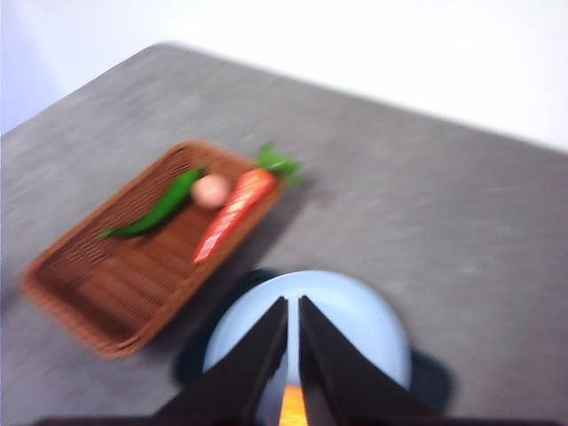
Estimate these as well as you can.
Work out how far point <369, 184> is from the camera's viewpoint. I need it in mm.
About 606 millimetres from the camera.
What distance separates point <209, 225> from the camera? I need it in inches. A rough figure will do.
Somewhere near 22 inches.
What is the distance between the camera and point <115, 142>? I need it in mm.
Maybe 728 millimetres.
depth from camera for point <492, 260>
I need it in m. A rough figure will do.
About 0.50 metres.
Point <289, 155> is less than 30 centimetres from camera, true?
no
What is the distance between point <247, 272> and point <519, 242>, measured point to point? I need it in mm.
Just about 350 millimetres.
